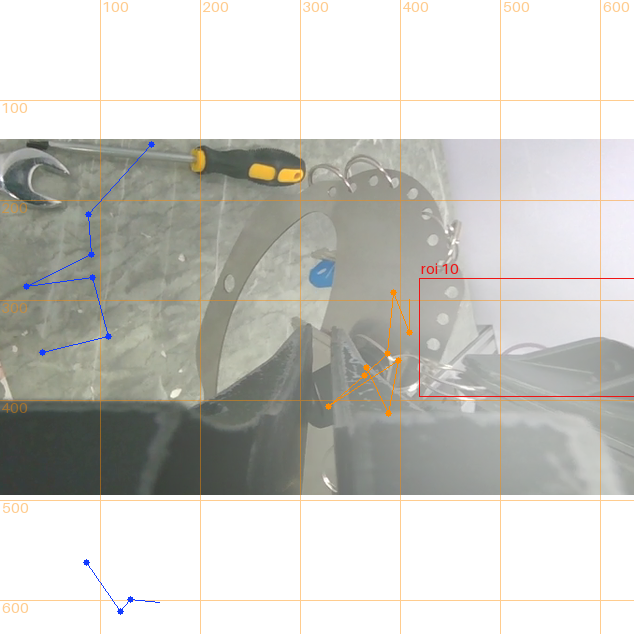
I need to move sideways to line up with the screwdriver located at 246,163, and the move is 6.7 centimetres left.
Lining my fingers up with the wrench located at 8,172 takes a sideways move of 17.2 centimetres left.
